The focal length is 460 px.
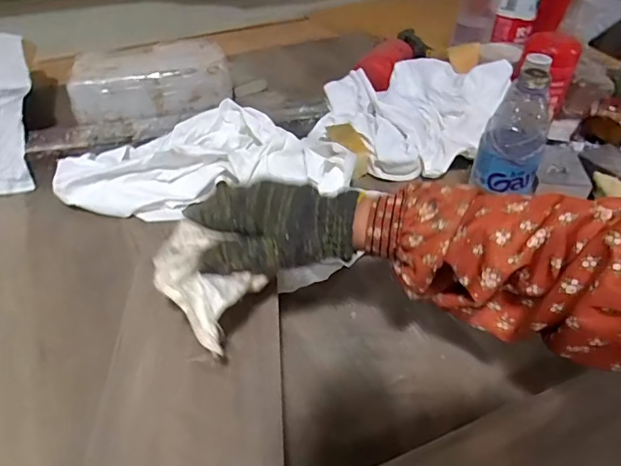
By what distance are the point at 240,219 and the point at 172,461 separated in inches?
7.00

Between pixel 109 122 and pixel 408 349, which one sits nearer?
pixel 408 349

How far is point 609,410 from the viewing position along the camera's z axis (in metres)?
0.357

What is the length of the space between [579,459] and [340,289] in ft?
0.840

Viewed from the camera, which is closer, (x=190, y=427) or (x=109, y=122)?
(x=190, y=427)

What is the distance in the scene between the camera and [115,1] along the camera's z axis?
99.1 centimetres

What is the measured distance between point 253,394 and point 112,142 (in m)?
0.472

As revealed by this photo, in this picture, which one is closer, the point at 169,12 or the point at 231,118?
the point at 231,118

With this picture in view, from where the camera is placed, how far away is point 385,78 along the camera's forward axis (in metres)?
0.782

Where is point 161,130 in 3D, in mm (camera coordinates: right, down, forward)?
(-225, -155, 694)

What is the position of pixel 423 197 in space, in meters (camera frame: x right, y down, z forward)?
(0.085, -0.027, 0.346)

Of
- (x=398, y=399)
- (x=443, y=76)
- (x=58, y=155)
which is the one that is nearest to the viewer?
(x=398, y=399)

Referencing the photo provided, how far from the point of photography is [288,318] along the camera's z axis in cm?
47.7

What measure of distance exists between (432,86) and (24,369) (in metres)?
0.644

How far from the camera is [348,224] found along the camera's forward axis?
1.177 feet

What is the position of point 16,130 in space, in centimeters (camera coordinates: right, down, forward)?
(-41.3, -14.4, 64.7)

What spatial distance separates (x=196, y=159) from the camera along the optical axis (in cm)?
60.4

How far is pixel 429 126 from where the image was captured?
699 millimetres

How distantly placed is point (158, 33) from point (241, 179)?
65.4cm

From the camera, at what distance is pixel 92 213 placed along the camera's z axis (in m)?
0.598

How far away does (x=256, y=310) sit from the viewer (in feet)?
1.333

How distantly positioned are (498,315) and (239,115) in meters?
0.440

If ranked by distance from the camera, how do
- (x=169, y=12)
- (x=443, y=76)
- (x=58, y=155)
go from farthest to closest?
1. (x=169, y=12)
2. (x=443, y=76)
3. (x=58, y=155)
